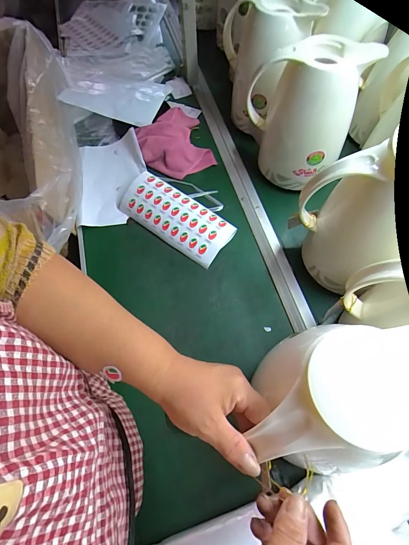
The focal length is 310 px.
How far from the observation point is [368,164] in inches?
14.50

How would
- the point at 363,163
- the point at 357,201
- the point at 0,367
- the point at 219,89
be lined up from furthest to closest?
1. the point at 219,89
2. the point at 357,201
3. the point at 363,163
4. the point at 0,367

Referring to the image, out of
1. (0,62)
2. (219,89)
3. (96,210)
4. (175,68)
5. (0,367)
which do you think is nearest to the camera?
(0,367)

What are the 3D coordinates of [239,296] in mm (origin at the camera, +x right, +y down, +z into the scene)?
(63, 44, 549)

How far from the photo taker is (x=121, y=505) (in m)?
0.291

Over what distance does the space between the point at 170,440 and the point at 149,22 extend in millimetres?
1136

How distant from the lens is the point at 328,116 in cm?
53.8

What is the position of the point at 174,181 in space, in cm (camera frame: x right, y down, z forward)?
(-6.4, -19.7, 66.3)

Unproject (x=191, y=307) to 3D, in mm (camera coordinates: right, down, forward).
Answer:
(-23, 62, 542)

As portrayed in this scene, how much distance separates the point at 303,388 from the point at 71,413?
0.195 m

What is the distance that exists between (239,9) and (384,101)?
1.177ft

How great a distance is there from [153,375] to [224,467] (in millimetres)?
243

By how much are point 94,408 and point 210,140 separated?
62.4 centimetres

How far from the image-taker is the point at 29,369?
0.225 m

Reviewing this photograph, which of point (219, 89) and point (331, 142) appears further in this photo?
point (219, 89)

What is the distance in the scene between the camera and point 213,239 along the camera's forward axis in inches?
22.49

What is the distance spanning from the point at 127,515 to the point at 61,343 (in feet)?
0.613

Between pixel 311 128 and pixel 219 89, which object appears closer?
pixel 311 128

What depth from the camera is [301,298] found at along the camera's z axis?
532 mm

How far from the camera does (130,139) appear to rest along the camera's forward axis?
2.248ft

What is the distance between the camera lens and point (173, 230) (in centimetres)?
58.7

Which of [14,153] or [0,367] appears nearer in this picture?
[0,367]

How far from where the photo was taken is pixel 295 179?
61.7 cm
